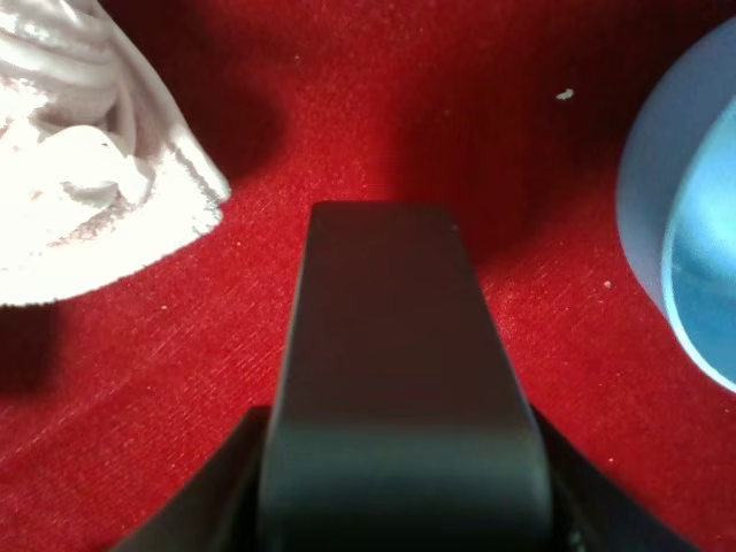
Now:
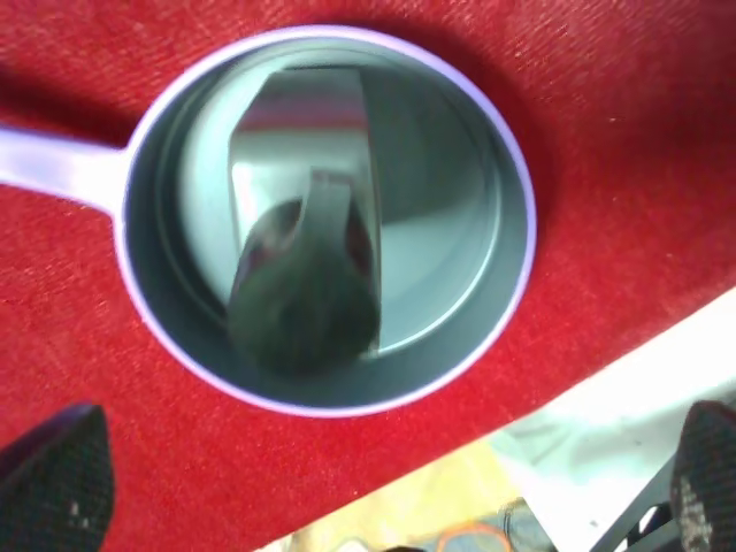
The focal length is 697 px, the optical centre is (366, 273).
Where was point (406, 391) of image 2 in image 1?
out of view
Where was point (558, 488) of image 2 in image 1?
out of view
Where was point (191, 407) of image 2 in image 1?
out of view
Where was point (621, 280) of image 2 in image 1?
out of view
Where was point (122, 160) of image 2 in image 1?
out of view
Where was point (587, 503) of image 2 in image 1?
out of view
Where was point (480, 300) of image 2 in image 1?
out of view
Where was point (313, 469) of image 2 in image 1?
out of view
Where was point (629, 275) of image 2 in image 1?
out of view
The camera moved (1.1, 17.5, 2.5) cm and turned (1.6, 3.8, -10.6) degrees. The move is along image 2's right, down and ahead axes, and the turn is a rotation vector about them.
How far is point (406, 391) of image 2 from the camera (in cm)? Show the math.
Match in image 1: out of view, so can't triangulate
Depth ≈ 27.8 cm
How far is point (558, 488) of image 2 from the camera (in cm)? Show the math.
Match in image 1: out of view, so can't triangulate
Depth ≈ 53.4 cm
